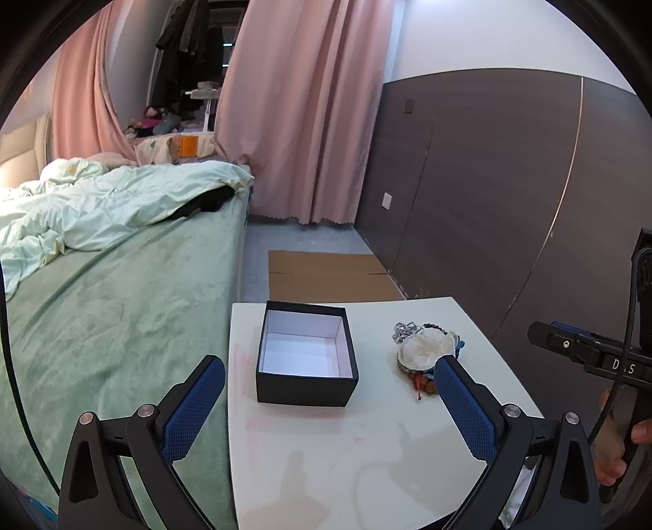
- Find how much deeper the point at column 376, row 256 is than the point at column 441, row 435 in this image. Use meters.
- The gap is 1.299m.
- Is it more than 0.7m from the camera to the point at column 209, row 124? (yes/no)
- yes
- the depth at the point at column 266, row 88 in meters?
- Approximately 1.103m.
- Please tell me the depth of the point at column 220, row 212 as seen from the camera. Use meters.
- The point at column 220, row 212 sits about 0.691m away.
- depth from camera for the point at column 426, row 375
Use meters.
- Around 0.295m.
